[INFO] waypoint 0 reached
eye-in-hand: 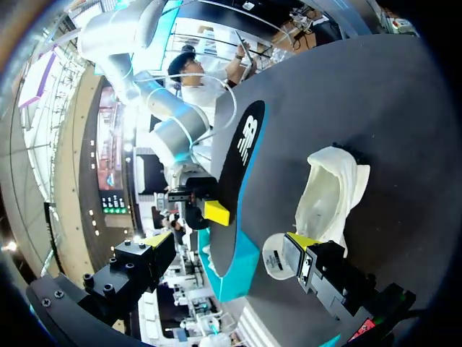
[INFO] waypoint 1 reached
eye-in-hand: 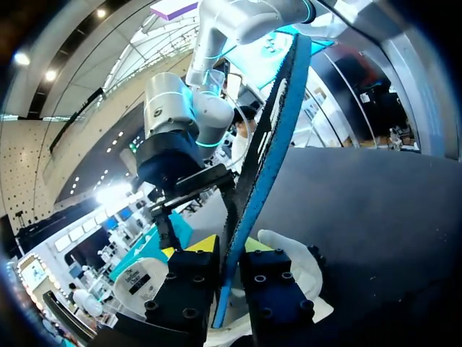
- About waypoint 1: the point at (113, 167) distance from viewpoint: 210.4 in
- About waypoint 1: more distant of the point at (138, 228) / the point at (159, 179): the point at (138, 228)
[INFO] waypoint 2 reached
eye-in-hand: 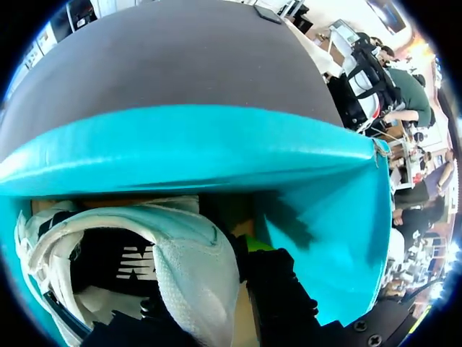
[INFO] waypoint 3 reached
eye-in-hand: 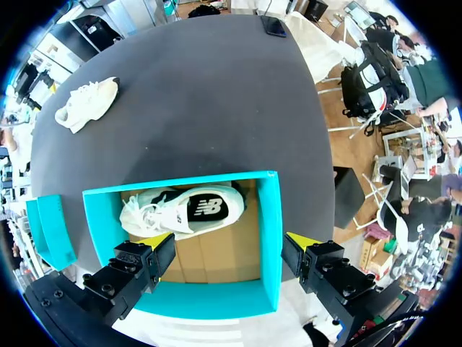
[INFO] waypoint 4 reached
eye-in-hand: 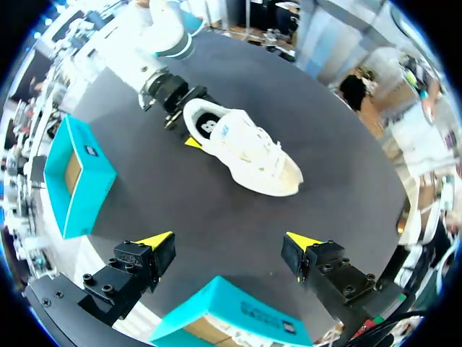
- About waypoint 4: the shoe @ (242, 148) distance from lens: 10.5 in
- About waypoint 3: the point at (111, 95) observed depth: 12.4 in
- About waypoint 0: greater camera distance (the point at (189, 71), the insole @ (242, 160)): the point at (189, 71)
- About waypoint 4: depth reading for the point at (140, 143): 15.1 in
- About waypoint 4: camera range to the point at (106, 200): 14.7 in
